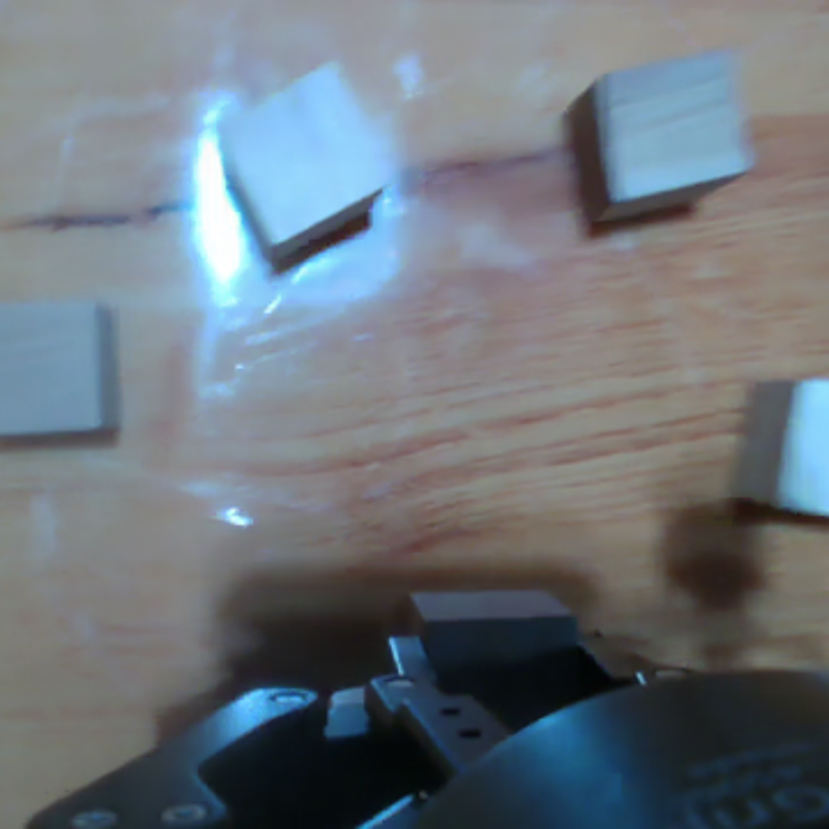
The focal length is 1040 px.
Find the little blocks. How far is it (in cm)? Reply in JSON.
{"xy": [40, 369], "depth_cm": 23.1}
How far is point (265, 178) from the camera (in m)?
0.231
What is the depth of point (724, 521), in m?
0.270
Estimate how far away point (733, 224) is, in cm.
26.7
